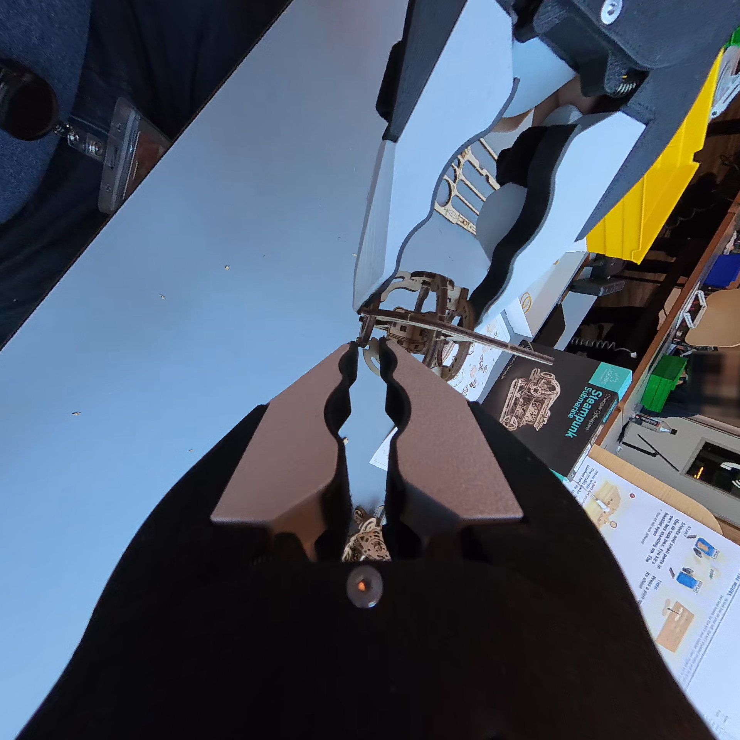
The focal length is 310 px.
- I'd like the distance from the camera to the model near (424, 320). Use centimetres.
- 12.1 centimeters
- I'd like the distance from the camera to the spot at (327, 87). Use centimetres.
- 22.9 centimeters
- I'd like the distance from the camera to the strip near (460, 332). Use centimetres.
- 12.2 centimeters
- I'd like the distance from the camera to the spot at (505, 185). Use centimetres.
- 14.7 centimeters
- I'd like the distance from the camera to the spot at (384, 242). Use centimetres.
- 11.9 centimeters
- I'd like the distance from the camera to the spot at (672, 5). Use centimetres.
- 8.7 centimeters
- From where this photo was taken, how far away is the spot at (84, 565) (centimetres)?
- 24.1 centimeters
